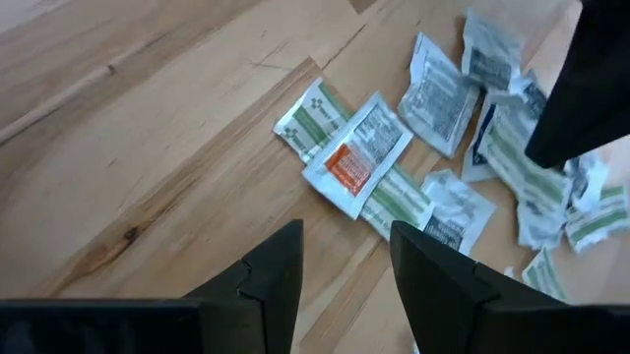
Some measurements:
Between the claim that the green-white strip packet at column 397, row 202 is further left than the green-striped packet at column 538, row 274 and the claim that the green-striped packet at column 538, row 274 is further left than the green-white strip packet at column 397, row 202, which is mistaken, the second claim or the first claim?
The second claim.
During a left-to-right gripper sweep in the camera's view, is the thin packet at column 490, row 59 reached before or after the gripper's present spot?
After.
If the green-striped packet at column 538, row 274 were shoved to the right across the picture, would it head toward the middle or the edge?
The edge.
